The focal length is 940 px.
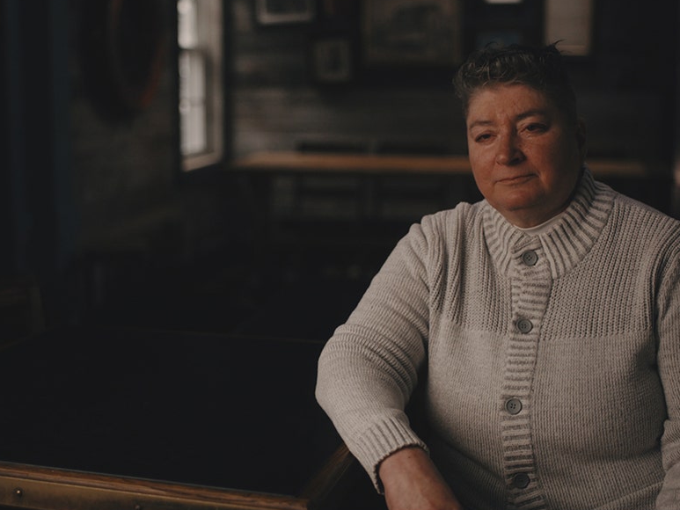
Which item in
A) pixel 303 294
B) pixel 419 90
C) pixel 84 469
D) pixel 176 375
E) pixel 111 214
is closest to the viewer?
pixel 84 469

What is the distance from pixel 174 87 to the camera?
642 cm

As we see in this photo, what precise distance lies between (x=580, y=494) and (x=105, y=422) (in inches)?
31.1

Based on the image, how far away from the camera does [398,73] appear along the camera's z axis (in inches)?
301

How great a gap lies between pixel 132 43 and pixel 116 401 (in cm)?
420

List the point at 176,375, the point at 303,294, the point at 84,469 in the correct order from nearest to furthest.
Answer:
the point at 84,469, the point at 176,375, the point at 303,294

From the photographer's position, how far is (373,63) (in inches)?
301

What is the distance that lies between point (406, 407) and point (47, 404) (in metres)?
0.65

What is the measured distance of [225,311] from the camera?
12.2 feet

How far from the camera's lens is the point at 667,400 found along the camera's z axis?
152 centimetres

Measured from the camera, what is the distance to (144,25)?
5712mm

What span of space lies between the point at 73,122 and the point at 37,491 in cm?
379

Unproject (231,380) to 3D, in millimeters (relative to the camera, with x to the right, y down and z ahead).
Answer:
(-210, 243, 1823)

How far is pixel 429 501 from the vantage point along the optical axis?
1.37 m

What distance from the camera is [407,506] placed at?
138 centimetres

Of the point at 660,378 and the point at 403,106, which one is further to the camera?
the point at 403,106

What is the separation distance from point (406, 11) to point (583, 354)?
637 cm

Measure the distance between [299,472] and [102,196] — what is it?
4.18m

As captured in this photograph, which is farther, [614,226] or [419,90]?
[419,90]

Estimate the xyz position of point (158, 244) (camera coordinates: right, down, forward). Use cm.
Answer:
(-121, -7, 625)

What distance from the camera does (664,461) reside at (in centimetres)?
152

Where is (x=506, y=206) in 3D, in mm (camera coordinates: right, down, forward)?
(277, -82, 1587)

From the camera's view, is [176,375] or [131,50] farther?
[131,50]
